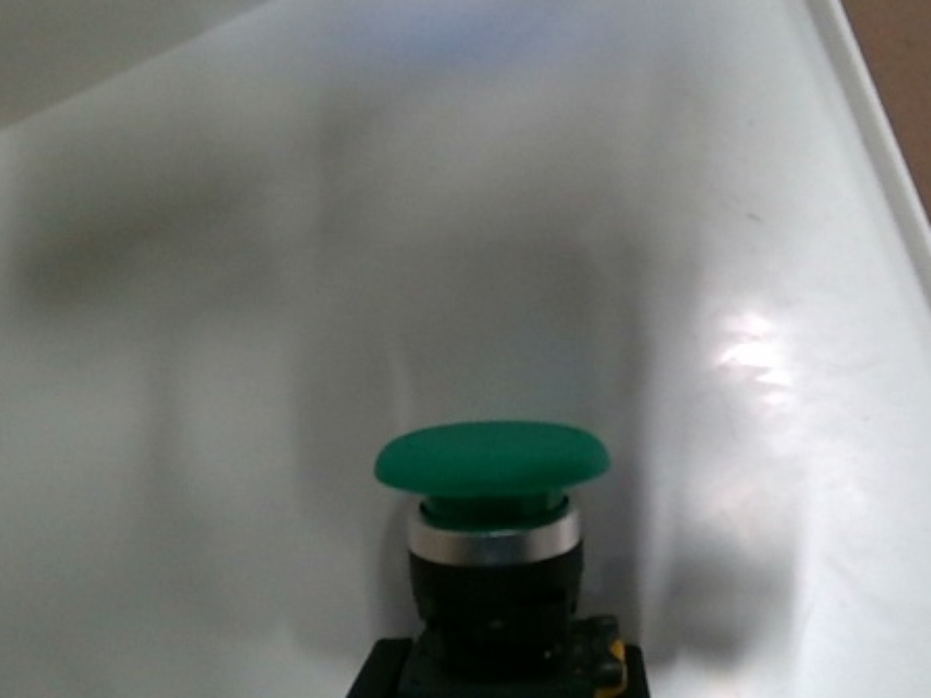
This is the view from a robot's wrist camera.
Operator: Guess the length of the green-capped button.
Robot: 3.8 cm
